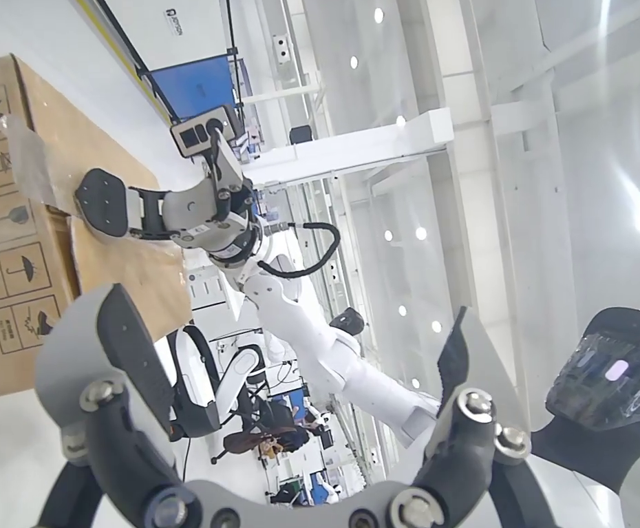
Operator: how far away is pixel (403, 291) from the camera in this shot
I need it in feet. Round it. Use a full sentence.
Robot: Pixel (403, 291) has a depth from the camera of 27 ft.
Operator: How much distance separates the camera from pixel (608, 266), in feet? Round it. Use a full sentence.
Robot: The range from the camera to pixel (608, 266) is 19 ft.
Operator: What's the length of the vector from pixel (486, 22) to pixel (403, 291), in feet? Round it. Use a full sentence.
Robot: As the crow flies, pixel (486, 22) to pixel (403, 291) is 19 ft.
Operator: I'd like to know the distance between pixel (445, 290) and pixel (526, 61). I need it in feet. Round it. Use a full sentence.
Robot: The distance separating pixel (445, 290) and pixel (526, 61) is roughly 16 ft.
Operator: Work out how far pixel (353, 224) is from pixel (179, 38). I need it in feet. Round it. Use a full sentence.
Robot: As the crow flies, pixel (353, 224) to pixel (179, 38) is 19 ft.
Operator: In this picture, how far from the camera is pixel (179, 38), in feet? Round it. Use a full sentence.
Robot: From the lens, pixel (179, 38) is about 10 ft away.
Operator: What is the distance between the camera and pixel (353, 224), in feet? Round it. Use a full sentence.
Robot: Relative to the camera, pixel (353, 224) sits at a depth of 28 ft.
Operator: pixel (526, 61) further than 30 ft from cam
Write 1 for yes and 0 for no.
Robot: 0
